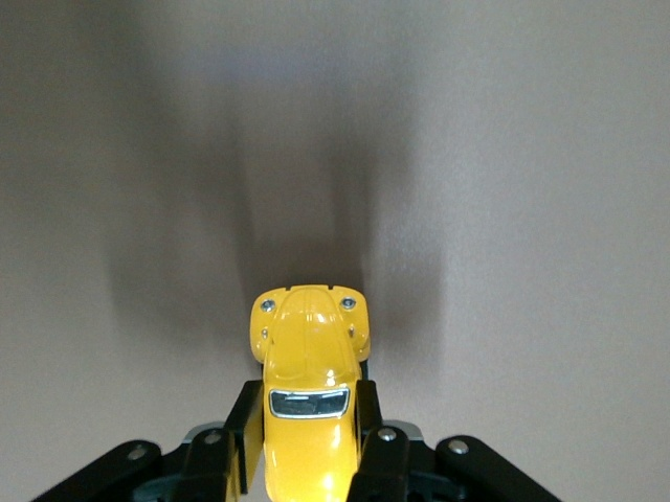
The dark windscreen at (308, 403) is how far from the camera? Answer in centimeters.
13.7 centimeters
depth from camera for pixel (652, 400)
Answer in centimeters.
17.9 centimeters
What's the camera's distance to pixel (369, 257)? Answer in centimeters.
16.6 centimeters
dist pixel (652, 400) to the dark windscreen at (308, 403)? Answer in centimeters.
15.7 centimeters
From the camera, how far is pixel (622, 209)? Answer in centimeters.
16.1 centimeters
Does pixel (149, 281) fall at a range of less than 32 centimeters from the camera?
yep
